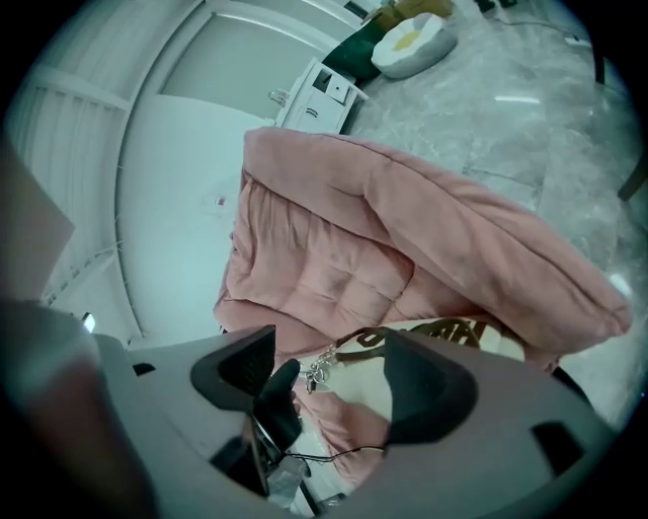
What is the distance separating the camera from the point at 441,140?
63.6cm

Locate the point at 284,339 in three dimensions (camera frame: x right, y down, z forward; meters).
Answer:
(-0.126, 0.255, 0.429)

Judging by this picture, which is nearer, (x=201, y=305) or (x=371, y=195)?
(x=371, y=195)

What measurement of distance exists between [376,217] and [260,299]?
15.84 inches

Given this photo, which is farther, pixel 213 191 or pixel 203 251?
pixel 203 251

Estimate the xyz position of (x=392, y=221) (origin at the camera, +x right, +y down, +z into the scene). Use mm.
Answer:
(106, -55, 227)

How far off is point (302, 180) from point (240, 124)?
6.357 feet

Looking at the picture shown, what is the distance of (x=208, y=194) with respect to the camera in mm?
1364

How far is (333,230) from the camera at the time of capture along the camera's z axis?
36.3cm

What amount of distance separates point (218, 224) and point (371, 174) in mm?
2093

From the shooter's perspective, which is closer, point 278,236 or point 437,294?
point 437,294

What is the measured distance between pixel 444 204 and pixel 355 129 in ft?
6.116

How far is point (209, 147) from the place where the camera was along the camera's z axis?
49.74 inches

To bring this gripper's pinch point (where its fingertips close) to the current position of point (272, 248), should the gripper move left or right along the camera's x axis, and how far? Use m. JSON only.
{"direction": "left", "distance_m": 0.128}

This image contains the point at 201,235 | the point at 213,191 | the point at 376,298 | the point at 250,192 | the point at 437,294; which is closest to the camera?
the point at 437,294

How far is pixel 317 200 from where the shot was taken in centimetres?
30.4

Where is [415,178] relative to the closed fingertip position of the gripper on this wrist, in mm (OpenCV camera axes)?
(125, -154, 63)

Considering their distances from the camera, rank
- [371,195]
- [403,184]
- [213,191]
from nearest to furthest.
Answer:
1. [403,184]
2. [371,195]
3. [213,191]

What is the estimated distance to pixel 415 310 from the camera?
0.338 meters

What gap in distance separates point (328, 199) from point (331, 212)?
0.123 feet

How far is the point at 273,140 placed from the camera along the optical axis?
0.250m

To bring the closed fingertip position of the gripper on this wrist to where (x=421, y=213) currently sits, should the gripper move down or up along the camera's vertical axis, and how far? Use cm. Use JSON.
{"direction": "up", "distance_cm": 11.0}

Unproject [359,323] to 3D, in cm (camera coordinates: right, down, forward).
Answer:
(10.4, 20.0, 42.6)

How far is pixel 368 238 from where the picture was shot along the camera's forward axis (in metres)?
0.350

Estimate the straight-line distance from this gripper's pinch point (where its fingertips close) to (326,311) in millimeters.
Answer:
360

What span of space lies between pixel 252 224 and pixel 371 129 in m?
1.555

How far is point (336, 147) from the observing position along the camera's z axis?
0.687 ft
